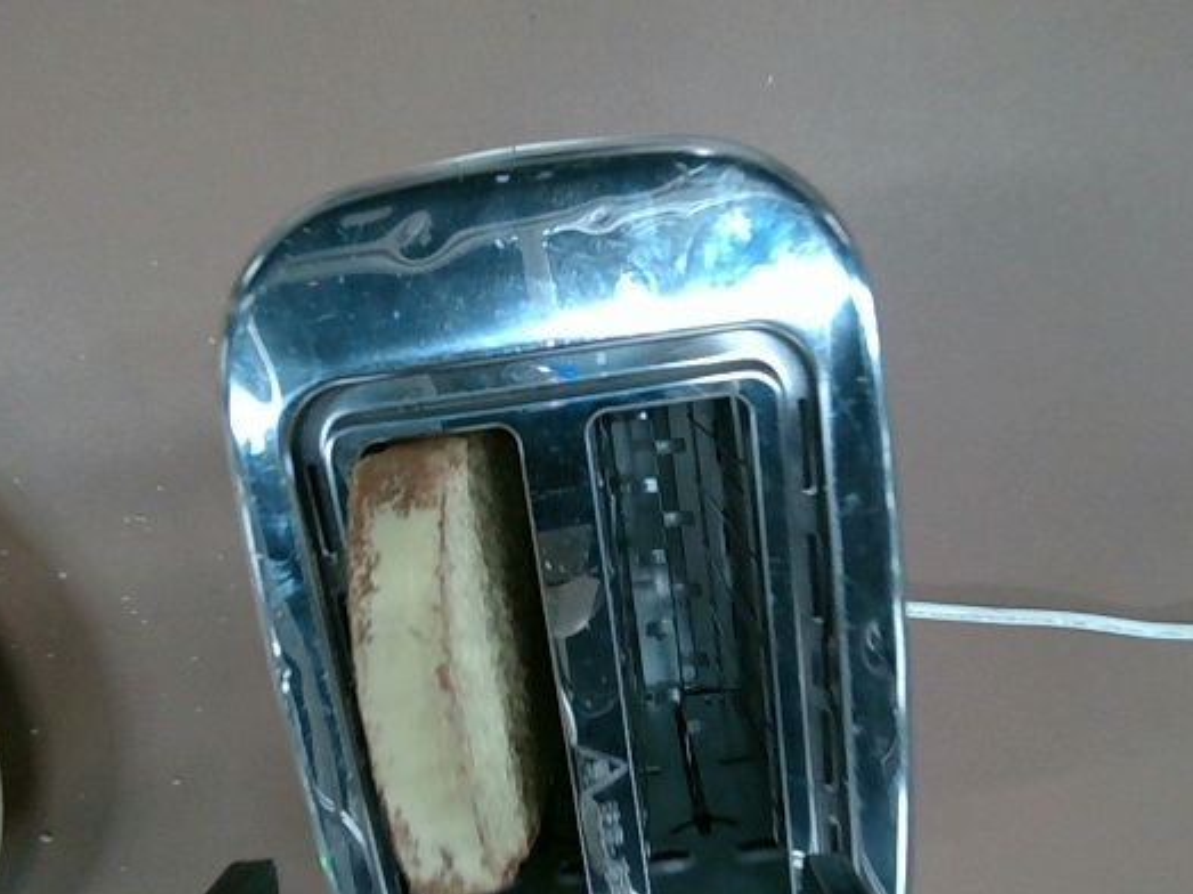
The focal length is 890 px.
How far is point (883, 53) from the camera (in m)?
0.337
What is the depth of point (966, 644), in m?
0.398
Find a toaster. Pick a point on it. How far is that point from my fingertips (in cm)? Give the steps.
Where the fingertips would meet: pixel (542, 872), depth ≈ 16.4 cm
Toaster: pixel (648, 309), depth ≈ 18.6 cm
Ahead = object depth − fingertip depth = 18.6 − 16.4 = 2.2 cm
Right of the fingertips ≈ 2.1 cm
Down from the fingertips ≈ -11.1 cm
Total distance = √(ahead² + right² + down²) = √(2.2² + 2.1² + (-11.1)²) = 11.5 cm
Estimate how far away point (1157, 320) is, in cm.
36.3
